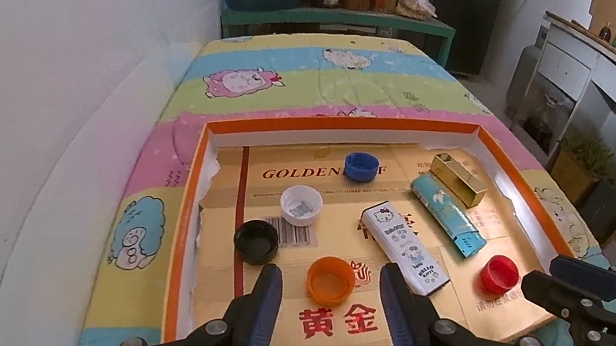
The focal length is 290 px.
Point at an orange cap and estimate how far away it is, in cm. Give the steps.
Pixel: (329, 284)
Edges: (306, 281), (354, 281)
Size in the image = 354 − 306 = 48 px
True size ≈ 3.0 cm
Distance from the camera = focal length × true size / size in the image = 290 × 3.0 / 48 = 18.1 cm
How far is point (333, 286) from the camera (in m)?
0.179
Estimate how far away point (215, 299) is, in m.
0.167
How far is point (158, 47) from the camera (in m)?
0.308
